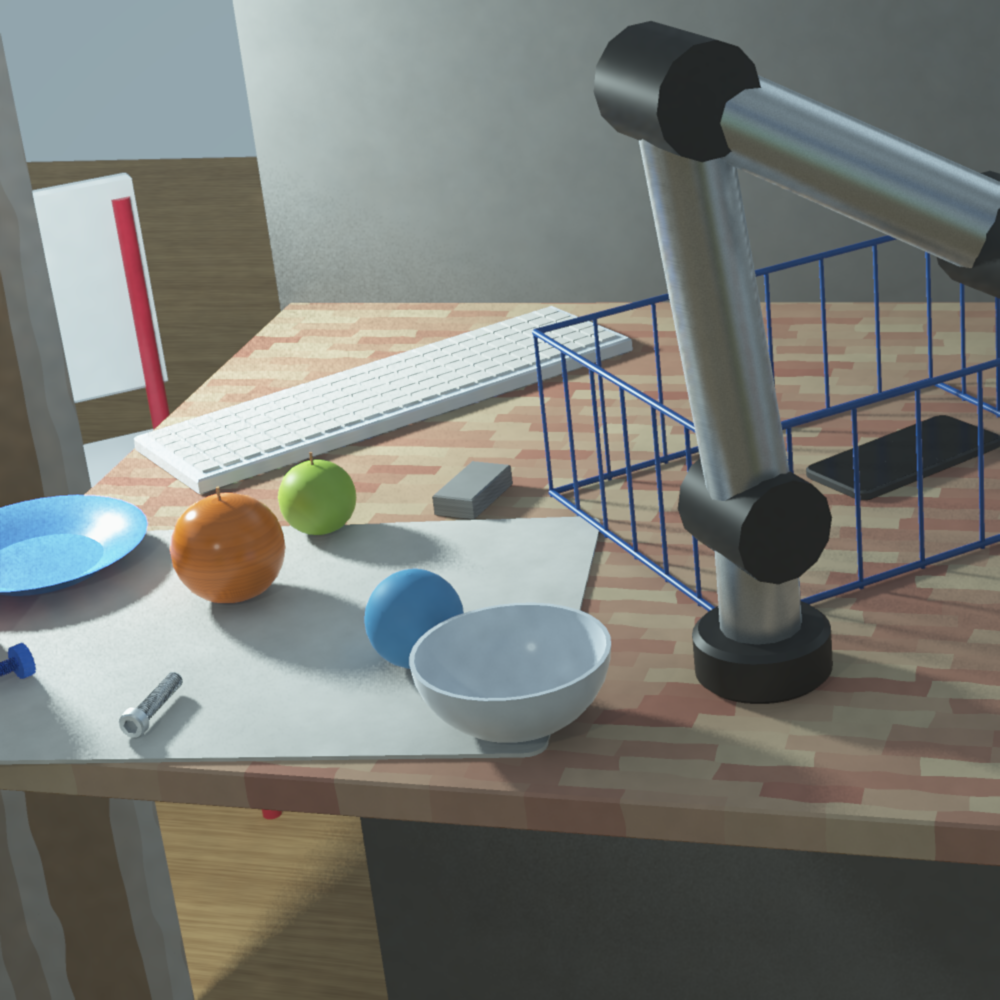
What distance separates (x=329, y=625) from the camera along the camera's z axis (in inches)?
59.89

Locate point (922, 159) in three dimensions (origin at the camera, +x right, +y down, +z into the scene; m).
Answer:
(0.237, -0.191, 1.212)

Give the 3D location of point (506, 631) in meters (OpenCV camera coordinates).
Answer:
(0.004, 0.086, 1.413)

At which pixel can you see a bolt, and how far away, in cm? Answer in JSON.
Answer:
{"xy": [149, 706], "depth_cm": 141.4}

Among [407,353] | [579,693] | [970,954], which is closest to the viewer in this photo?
[579,693]

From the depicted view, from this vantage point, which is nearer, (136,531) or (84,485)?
(136,531)

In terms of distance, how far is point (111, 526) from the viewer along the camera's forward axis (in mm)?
1691

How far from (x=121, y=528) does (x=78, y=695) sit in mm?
242

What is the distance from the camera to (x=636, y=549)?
1568 mm

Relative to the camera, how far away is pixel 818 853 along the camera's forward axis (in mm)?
2286

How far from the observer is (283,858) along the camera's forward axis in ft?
9.762

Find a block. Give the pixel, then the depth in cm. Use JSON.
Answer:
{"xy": [472, 490], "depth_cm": 167.1}

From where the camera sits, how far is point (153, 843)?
254.7 cm

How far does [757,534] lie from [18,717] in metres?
0.512

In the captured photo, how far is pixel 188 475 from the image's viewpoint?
177.2 centimetres

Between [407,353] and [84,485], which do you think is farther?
[84,485]

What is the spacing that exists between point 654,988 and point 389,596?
3.756ft

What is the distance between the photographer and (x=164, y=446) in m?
1.828

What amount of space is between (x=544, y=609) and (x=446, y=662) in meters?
0.072
